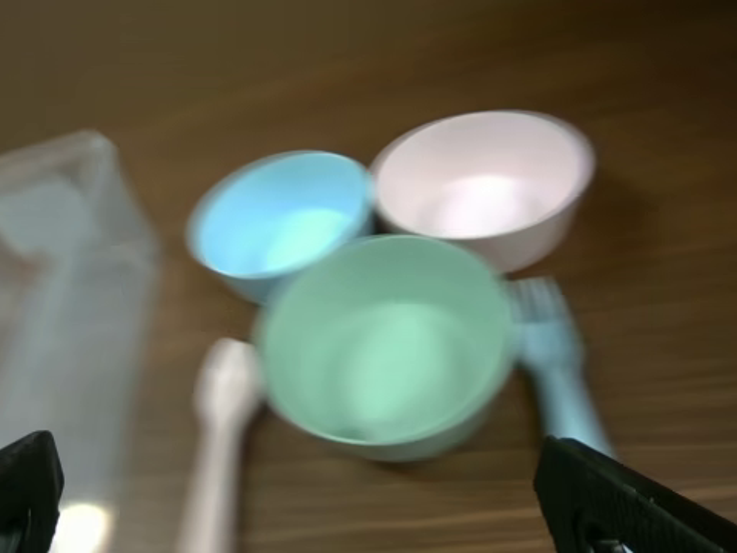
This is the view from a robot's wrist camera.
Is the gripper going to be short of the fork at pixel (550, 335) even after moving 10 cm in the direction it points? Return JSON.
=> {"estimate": true}
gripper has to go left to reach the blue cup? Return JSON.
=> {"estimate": true}
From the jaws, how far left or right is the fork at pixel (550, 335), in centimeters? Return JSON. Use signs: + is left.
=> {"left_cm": -12}
